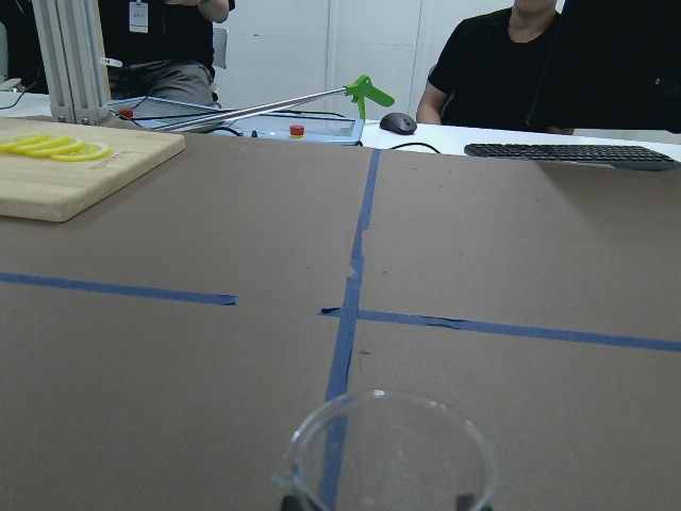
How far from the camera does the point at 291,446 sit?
21.3 cm

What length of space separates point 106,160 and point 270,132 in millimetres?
546

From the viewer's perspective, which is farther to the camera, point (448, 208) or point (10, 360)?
point (448, 208)

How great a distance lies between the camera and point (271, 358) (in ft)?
0.868

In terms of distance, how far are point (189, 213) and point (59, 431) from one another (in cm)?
24.7

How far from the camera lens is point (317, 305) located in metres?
0.314

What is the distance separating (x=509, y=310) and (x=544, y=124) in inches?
18.36

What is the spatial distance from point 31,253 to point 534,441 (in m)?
0.344

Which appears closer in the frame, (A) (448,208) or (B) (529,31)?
(A) (448,208)

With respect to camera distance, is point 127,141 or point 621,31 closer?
point 127,141

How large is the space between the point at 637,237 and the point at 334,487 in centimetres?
38.5

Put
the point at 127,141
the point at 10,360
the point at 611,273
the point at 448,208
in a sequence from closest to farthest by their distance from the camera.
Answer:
the point at 10,360, the point at 611,273, the point at 448,208, the point at 127,141

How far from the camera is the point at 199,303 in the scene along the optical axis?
0.307m

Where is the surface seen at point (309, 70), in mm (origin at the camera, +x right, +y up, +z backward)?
(-163, 912, -2452)

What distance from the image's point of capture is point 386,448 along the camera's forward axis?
0.214 metres

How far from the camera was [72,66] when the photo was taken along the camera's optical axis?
2.036ft

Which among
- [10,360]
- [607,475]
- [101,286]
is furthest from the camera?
[101,286]

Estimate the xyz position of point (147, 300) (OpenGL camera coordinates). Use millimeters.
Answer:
(-121, -29, -306)

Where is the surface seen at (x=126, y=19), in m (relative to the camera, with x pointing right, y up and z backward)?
(-0.660, 0.716, -1.502)

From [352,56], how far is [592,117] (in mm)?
1897

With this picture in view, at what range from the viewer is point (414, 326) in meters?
0.299

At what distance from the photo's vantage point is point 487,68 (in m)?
1.495

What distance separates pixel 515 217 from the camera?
0.471 metres
